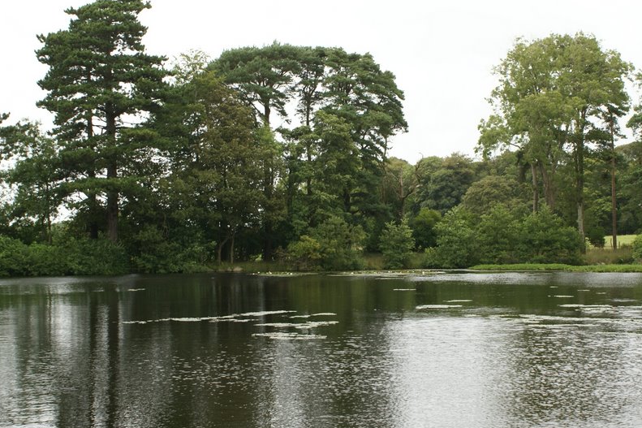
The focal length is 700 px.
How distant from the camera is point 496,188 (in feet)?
254

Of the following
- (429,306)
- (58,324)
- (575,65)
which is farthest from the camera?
(575,65)

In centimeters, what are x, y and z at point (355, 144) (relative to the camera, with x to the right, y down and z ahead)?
(288, -568, 5801)

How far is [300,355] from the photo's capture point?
40.9ft

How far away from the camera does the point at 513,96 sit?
63.9m

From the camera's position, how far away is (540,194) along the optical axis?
249ft

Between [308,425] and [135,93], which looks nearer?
[308,425]

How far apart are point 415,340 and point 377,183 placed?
48328 millimetres

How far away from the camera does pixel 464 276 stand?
41.9 m

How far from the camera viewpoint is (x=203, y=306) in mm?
22877

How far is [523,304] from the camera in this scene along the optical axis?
21.9m

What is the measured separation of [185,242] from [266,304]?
32.1 m

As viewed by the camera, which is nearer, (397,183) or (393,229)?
(393,229)

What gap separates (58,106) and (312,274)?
20.5m

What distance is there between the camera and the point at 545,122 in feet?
194

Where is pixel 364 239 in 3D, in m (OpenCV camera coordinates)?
(3.38, 2.04, 55.27)

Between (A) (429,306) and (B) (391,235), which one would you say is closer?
(A) (429,306)

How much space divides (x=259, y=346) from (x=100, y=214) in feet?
139

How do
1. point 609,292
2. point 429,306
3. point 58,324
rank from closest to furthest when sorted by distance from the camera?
point 58,324 < point 429,306 < point 609,292

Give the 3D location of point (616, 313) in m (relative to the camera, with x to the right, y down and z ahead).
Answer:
(7.83, 2.65, 18.48)

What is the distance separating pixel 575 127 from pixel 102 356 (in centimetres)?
5553

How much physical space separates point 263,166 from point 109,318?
3661cm

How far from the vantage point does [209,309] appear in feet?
72.1
